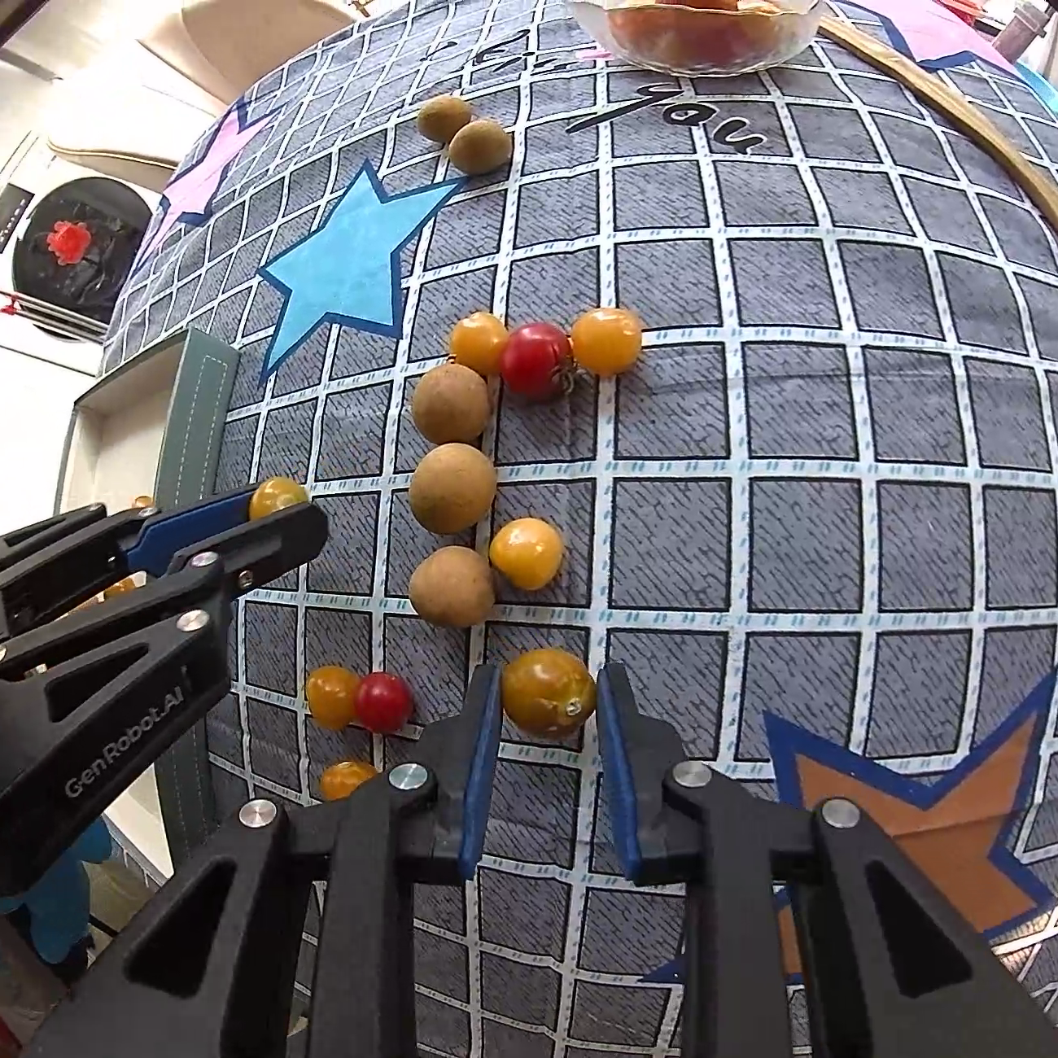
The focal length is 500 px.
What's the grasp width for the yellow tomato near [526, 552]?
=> 0.021 meters
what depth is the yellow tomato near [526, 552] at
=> 0.137 meters
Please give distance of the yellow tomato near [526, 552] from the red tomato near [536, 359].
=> 0.056 meters
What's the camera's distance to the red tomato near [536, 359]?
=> 0.138 meters
